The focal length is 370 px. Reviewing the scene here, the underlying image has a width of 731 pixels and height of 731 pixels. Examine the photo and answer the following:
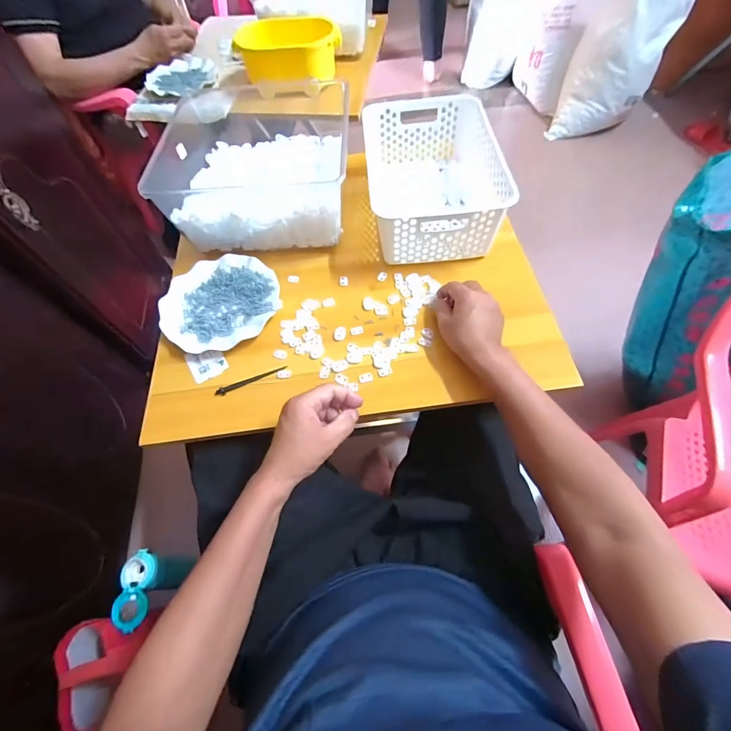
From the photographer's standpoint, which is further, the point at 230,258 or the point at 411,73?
the point at 411,73

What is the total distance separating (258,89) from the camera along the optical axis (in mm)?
902

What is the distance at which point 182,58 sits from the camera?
1026 millimetres

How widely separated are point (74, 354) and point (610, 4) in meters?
1.99

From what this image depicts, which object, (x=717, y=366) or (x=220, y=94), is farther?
(x=220, y=94)

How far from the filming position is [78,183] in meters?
0.82

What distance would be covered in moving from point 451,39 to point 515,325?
242.8 centimetres

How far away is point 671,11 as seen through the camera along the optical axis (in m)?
1.22

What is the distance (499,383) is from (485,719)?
29.8 cm

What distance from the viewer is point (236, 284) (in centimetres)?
60.1

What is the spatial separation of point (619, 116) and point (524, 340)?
60.87 inches

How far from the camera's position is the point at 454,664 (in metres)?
0.28

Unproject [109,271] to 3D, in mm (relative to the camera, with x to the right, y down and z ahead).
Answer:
(-613, -224, 883)

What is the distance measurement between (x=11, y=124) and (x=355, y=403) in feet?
2.70

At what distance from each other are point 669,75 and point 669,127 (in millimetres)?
218

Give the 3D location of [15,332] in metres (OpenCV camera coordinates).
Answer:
(-0.648, -0.061, 0.683)

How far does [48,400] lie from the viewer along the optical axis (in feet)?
2.43

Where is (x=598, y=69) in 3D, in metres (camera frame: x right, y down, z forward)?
(0.880, -1.119, 1.394)

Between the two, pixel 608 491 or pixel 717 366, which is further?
pixel 717 366

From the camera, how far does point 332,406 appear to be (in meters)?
0.45

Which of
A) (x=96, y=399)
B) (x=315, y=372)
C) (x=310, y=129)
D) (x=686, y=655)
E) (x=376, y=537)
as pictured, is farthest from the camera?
(x=310, y=129)

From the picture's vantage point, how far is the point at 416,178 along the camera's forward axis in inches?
28.38

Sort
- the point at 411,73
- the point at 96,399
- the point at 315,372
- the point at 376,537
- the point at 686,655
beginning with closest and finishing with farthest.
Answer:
the point at 686,655
the point at 376,537
the point at 315,372
the point at 96,399
the point at 411,73
